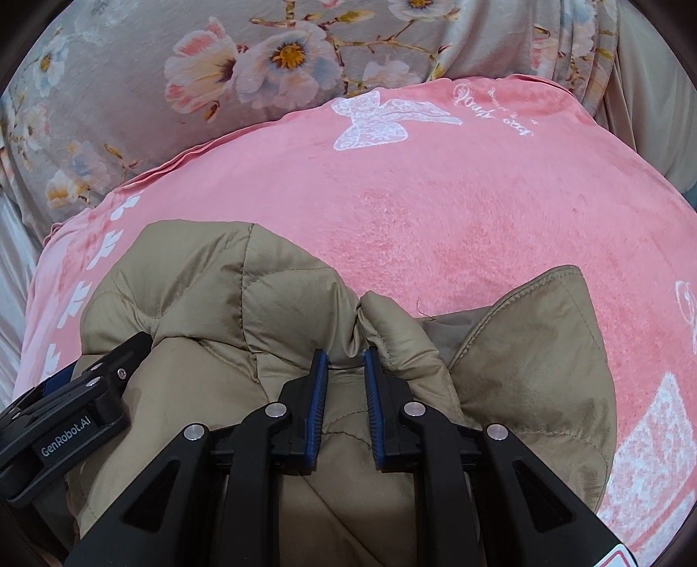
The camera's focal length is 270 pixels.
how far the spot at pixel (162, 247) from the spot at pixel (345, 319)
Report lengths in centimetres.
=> 11.0
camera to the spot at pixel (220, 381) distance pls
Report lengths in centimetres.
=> 10.0
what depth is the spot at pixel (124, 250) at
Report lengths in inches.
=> 14.4
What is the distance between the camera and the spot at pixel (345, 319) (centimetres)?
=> 12.0
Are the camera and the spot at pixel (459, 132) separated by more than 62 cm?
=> no
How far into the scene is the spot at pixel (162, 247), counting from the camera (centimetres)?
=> 12.5
